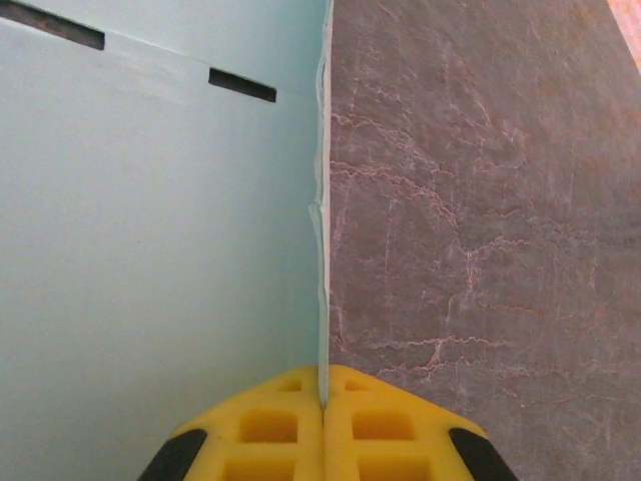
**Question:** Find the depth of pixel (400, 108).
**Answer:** Estimated at 15.9 centimetres.

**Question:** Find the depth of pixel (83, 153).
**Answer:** Estimated at 9.1 centimetres.

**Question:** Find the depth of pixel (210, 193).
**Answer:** Estimated at 10.9 centimetres.

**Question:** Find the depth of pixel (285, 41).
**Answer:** Estimated at 12.8 centimetres.

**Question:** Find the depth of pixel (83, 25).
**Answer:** Estimated at 9.3 centimetres.

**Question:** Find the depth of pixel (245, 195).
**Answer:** Estimated at 11.5 centimetres.

